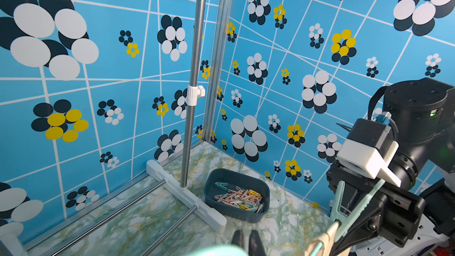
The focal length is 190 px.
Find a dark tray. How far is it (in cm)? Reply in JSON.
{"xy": [221, 175], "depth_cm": 79.3}
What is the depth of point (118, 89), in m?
0.552
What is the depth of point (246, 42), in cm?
77.4
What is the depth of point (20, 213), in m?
0.468
